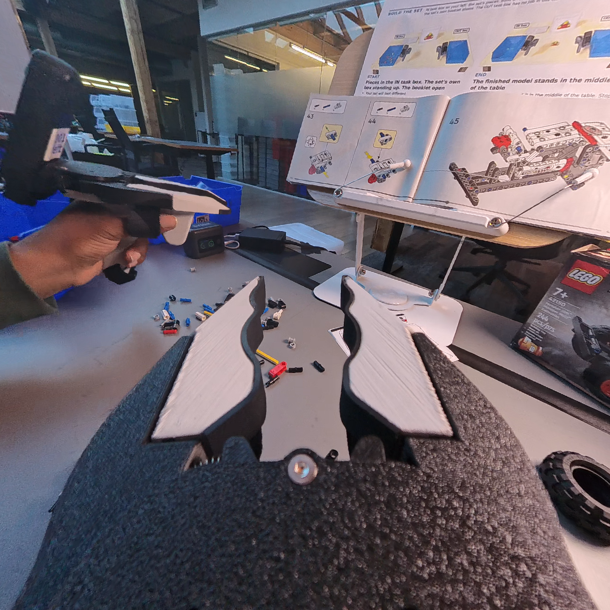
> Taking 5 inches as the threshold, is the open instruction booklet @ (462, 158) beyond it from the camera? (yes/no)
Yes.
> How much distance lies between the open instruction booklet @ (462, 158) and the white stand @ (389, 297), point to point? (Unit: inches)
8.3 inches.
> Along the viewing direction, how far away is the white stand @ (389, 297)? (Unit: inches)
17.1 inches.
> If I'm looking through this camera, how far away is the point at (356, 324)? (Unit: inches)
3.9 inches.
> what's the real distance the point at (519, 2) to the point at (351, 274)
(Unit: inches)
15.0 inches.
